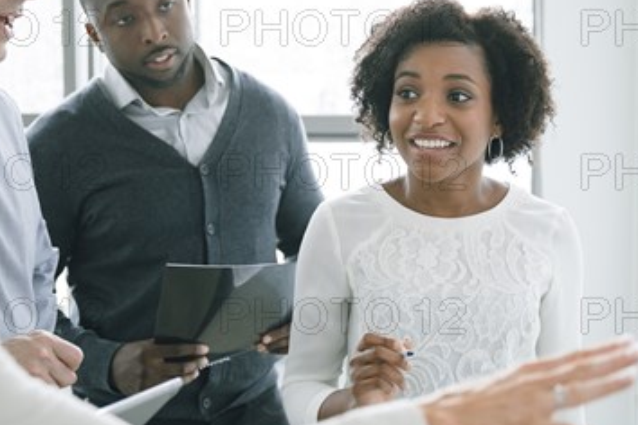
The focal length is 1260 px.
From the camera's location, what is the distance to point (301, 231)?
2495 millimetres

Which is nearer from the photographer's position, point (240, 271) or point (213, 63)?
point (240, 271)

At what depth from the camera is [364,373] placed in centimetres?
164

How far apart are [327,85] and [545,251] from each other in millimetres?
1933

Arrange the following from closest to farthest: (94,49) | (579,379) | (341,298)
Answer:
(579,379) → (341,298) → (94,49)

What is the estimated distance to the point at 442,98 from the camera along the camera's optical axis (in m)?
1.89

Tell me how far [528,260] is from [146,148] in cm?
85

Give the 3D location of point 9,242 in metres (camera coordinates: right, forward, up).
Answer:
(-0.47, 1.94, -0.05)

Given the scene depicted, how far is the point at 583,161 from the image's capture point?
3.32 metres

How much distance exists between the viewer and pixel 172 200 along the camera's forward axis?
7.69 ft

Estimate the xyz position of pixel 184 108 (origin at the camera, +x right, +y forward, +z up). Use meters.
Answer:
(-0.25, 2.41, 0.20)

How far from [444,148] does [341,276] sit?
247 mm

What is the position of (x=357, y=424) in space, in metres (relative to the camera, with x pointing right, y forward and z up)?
(0.03, 1.02, -0.17)

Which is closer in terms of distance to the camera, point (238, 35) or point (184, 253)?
point (184, 253)

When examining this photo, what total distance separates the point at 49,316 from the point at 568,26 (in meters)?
1.75

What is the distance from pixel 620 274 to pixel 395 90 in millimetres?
1575

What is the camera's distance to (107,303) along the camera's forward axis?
238 centimetres

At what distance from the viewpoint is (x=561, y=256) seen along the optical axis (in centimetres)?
183

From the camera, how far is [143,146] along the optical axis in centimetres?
235

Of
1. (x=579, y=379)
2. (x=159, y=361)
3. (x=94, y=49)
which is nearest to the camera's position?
(x=579, y=379)

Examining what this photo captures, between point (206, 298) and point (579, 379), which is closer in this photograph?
point (579, 379)

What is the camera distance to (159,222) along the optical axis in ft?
7.66

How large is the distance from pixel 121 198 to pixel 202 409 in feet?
1.35
